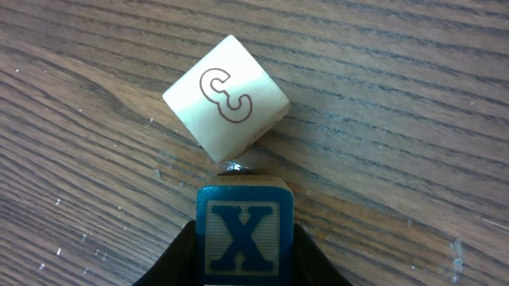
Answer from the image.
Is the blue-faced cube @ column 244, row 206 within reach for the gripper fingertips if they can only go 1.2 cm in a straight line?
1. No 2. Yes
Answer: 1
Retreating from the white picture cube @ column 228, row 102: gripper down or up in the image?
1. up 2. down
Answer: 2
